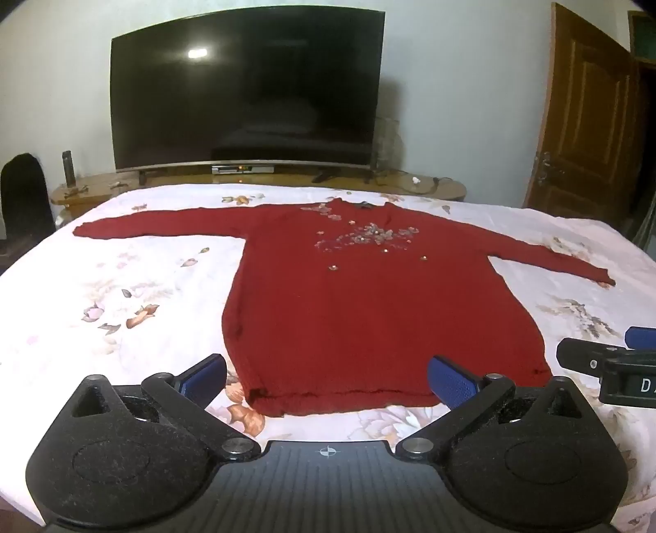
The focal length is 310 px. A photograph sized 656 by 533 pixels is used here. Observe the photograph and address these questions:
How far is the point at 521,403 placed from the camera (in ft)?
0.258

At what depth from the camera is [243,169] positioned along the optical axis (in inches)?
45.79

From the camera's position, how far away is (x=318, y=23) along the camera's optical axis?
83.3 cm

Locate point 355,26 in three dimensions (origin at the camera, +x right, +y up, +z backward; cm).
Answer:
(9.9, 93.8, -83.9)

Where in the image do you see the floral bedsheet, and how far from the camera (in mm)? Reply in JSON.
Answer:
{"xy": [124, 287], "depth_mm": 361}

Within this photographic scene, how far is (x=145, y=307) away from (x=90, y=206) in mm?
1190

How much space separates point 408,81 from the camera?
116.9cm

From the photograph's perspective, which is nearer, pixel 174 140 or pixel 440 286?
pixel 440 286

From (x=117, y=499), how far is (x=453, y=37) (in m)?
1.665

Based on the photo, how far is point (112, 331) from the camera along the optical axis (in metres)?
0.291

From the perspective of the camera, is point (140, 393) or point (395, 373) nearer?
point (140, 393)

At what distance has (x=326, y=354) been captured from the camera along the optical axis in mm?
294

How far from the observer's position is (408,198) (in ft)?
2.575

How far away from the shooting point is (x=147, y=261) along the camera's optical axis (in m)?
0.419

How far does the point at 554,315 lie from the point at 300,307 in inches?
15.36

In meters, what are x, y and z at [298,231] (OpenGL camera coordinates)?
(-0.052, 0.090, -0.540)

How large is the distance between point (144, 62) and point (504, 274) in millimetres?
1445

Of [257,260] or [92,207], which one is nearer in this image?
[257,260]
